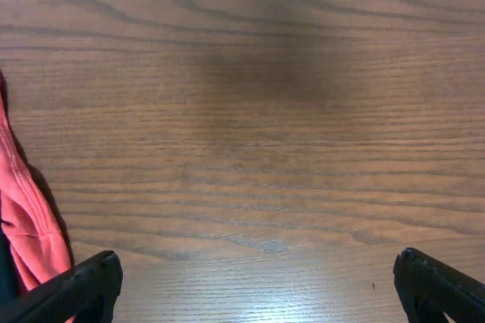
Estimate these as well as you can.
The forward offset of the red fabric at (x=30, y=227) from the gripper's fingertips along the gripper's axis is 4.8 inches.
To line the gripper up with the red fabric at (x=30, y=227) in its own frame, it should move 7.5 inches to the left and 3.3 inches down.
